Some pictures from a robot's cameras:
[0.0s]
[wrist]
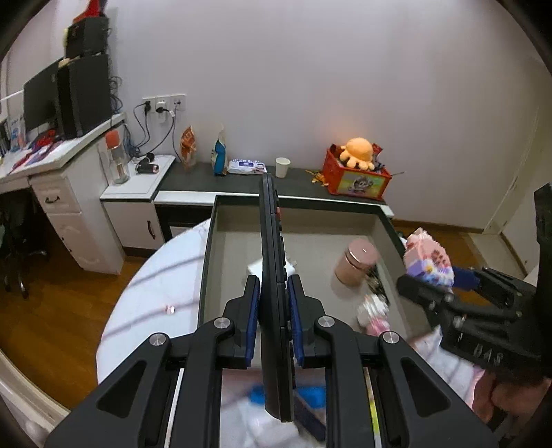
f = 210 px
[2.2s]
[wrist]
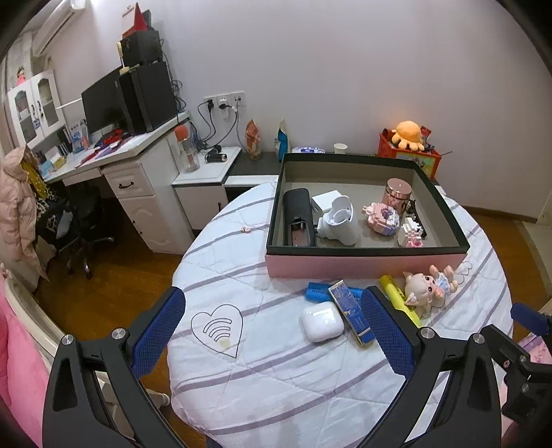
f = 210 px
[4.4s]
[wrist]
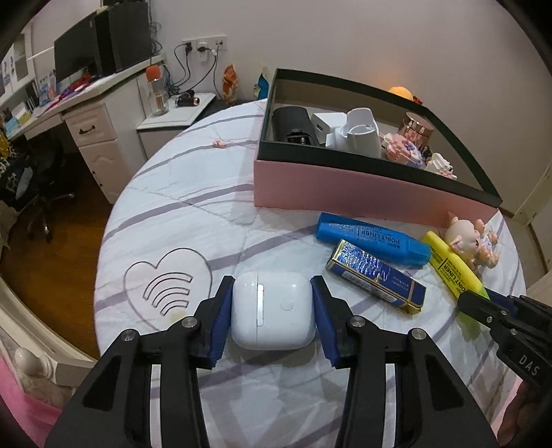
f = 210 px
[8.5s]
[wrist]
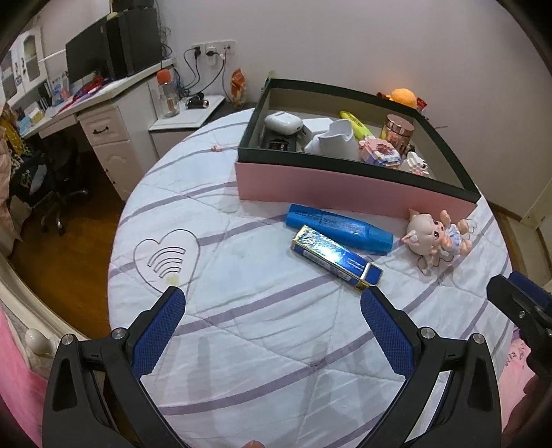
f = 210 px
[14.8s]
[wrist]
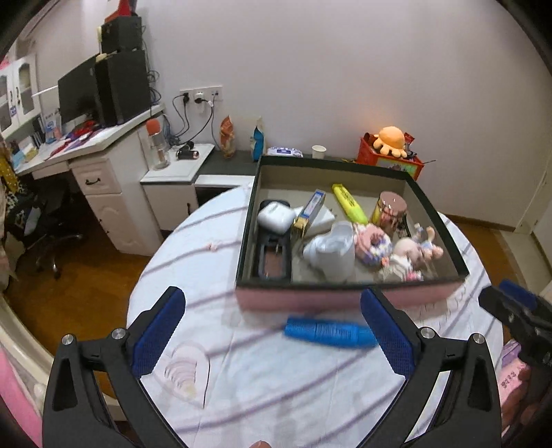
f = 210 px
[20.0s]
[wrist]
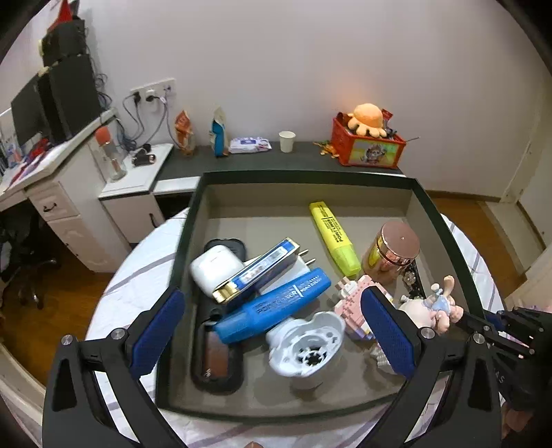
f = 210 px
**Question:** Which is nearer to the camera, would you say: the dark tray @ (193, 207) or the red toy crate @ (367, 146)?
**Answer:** the dark tray

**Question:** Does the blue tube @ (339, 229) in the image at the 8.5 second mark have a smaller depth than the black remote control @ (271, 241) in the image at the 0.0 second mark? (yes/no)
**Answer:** no

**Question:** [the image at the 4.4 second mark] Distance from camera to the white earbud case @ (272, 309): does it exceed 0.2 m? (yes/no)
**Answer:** no

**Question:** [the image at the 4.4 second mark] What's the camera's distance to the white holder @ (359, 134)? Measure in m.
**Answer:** about 0.154 m

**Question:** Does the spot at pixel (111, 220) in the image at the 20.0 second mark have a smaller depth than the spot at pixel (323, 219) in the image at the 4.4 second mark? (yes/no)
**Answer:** no

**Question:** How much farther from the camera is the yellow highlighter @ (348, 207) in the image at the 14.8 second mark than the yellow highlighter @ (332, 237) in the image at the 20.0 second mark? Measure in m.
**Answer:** 0.093 m

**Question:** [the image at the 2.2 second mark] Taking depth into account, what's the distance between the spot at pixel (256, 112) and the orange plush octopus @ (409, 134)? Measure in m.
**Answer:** about 0.836 m

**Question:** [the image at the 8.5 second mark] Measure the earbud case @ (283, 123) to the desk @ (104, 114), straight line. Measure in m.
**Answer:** about 0.888 m

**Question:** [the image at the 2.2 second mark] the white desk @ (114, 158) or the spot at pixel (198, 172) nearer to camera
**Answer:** the white desk @ (114, 158)

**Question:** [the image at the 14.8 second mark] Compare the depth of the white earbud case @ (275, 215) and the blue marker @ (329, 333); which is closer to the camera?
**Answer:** the blue marker

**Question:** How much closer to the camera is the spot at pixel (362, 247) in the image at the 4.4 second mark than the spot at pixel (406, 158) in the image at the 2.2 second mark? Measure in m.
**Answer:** 0.735 m

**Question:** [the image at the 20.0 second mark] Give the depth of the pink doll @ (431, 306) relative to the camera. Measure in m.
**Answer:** about 0.138 m

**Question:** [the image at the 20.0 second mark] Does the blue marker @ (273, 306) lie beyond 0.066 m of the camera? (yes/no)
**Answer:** yes

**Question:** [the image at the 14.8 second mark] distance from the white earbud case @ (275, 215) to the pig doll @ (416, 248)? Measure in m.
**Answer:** about 0.184 m

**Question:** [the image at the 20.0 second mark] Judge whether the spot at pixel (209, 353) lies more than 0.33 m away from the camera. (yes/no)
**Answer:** no

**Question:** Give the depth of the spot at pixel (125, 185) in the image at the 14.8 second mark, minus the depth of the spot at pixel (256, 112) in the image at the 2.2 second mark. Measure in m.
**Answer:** -0.291 m

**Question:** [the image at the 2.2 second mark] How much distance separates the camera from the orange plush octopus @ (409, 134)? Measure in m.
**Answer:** about 0.833 m

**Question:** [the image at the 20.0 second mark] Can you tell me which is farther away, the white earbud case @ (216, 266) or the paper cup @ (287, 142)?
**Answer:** the paper cup

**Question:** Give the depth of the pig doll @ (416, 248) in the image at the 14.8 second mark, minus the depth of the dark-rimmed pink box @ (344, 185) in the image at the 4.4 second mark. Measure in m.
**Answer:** 0.071 m

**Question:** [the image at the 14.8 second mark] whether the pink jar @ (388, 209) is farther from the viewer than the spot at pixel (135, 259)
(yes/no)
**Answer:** no

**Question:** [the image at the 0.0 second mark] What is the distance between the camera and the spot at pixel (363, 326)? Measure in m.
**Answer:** about 0.225 m

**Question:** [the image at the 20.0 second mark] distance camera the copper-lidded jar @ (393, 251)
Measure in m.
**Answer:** about 0.166 m

